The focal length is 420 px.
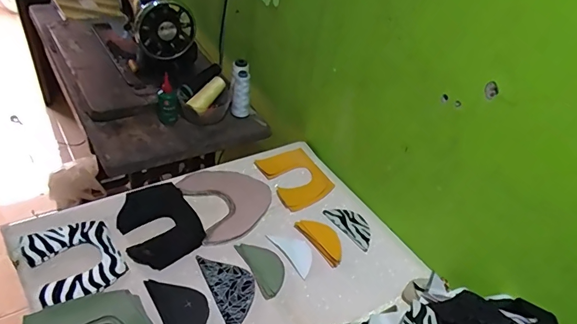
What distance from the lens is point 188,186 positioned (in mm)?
807

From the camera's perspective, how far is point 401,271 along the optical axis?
2.413 feet

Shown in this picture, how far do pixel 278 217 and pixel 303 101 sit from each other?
0.932 feet

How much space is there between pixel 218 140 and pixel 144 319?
479mm

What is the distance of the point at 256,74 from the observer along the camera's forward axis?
1.101m

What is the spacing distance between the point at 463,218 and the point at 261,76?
62.9 cm

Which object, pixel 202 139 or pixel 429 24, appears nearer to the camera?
pixel 429 24

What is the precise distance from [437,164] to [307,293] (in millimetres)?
300

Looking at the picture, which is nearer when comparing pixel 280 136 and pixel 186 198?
pixel 186 198

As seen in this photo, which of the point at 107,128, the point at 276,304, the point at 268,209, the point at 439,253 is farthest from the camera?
the point at 107,128

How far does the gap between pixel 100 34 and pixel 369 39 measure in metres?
0.848

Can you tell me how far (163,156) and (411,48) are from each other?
549mm

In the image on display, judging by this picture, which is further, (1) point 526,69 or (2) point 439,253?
(2) point 439,253

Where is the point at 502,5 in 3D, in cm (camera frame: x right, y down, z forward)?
(26.5, -19.3, 53.2)

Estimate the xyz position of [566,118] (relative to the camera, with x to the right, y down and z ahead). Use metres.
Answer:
(0.323, -0.050, 0.491)

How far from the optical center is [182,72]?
1082 mm

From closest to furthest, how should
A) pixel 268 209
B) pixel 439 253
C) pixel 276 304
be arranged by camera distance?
1. pixel 276 304
2. pixel 439 253
3. pixel 268 209

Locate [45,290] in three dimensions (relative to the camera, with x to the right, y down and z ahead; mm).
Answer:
(-360, 190, 617)

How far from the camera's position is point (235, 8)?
3.556 feet

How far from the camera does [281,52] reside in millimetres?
997

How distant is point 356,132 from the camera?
0.825 meters

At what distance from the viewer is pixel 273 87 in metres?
1.046

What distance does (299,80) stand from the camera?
94.6cm
